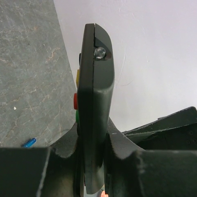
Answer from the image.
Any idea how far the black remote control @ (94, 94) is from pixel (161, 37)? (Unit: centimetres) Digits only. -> 77.6
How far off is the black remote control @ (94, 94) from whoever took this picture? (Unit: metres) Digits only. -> 0.062
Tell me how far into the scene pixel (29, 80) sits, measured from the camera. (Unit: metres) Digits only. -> 0.406
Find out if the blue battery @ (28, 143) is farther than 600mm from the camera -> nope
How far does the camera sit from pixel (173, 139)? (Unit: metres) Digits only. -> 0.208
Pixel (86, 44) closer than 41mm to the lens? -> nope
